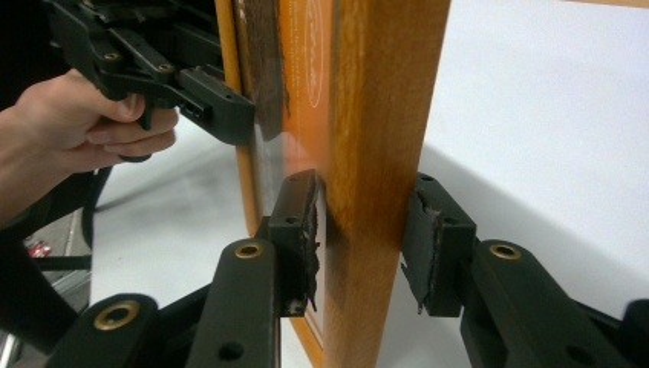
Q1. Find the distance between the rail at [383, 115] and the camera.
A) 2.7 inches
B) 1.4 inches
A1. A)

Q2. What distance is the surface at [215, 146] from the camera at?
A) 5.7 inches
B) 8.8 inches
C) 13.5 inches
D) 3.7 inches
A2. C)

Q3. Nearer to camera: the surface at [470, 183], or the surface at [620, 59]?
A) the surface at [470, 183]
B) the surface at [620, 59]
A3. A)

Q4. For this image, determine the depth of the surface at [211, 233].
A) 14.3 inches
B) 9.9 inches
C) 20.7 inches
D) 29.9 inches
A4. B)

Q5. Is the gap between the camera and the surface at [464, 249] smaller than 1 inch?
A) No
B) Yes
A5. A)

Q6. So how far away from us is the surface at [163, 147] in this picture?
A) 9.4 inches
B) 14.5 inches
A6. A)

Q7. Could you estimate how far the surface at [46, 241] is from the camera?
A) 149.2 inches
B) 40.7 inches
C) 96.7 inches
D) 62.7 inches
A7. D)

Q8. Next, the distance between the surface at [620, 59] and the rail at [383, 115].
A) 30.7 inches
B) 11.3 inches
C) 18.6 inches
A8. B)

